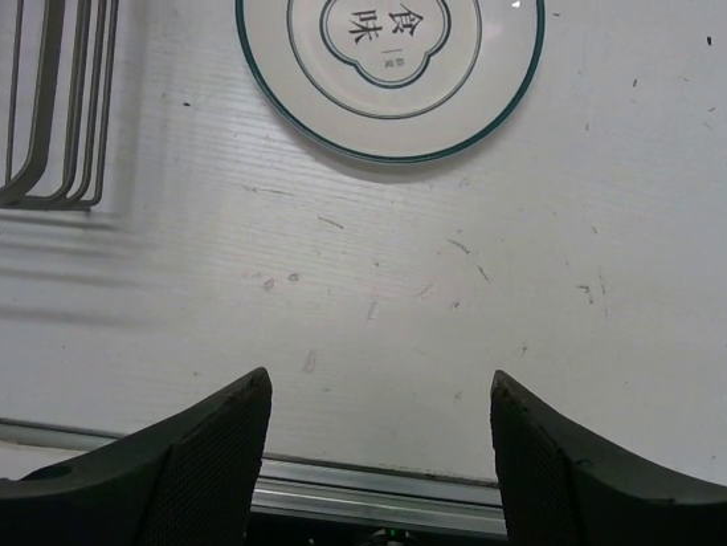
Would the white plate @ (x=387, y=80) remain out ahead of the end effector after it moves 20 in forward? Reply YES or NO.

NO.

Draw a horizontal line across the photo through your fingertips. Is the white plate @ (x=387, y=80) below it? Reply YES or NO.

NO.

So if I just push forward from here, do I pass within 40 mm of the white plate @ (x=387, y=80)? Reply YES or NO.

YES.

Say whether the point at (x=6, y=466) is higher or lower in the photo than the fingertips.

Lower.

